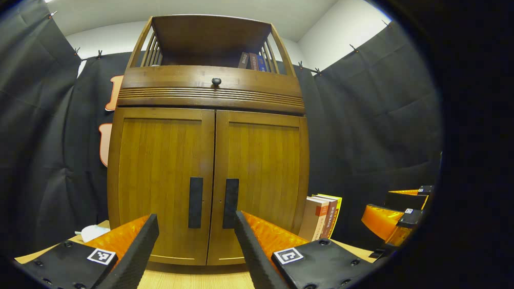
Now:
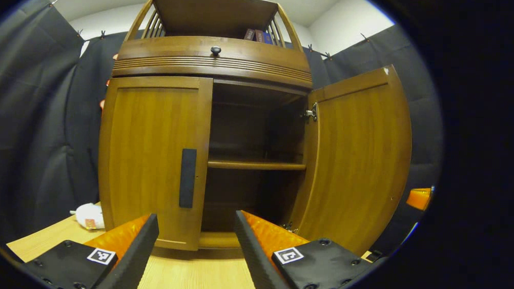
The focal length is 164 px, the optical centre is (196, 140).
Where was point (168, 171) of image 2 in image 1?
[176, 197]
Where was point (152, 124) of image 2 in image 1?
[160, 154]
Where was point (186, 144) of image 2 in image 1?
[192, 173]
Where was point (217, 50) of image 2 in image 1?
[217, 81]
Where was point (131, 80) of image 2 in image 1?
[137, 110]
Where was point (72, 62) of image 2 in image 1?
[69, 82]
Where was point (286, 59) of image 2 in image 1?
[280, 86]
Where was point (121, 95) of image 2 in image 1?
[127, 125]
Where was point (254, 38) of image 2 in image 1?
[248, 61]
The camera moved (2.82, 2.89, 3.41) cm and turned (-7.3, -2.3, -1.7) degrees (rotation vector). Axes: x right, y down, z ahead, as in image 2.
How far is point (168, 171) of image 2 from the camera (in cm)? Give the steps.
Same point in image 1: (176, 197)
Lens distortion: too large to triangulate
Depth ~ 38.4 cm
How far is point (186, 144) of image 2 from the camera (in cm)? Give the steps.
Same point in image 1: (192, 173)
Lens distortion: small
With the camera's turn undone = (192, 173) rotated by (7.3, 2.3, 1.7) degrees = (198, 152)
Disparity in x = 198 - 186 = 12 px
Pixels from centre = 198 - 196 = 2 px
Depth = (focal length * move right - pixels from centre * move ahead) / disparity = (164 * 2.82 - 2 * 3.41) / 12 = (462.48 - 6.82) / 12 = 455.66 / 12 = 38.0 cm
